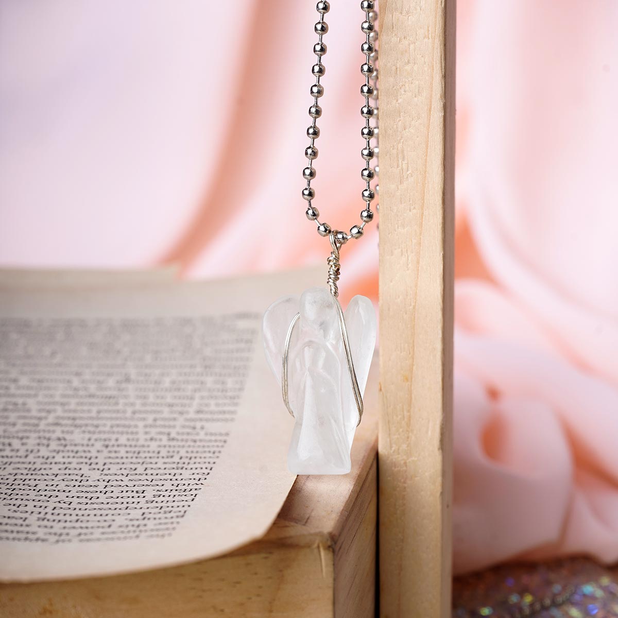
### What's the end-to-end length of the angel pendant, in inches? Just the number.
1.3

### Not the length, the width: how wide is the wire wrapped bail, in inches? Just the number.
0.1

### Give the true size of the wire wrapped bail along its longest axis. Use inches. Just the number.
0.5

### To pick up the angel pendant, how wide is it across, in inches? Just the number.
0.7

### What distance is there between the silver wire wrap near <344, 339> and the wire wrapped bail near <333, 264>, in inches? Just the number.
0.6

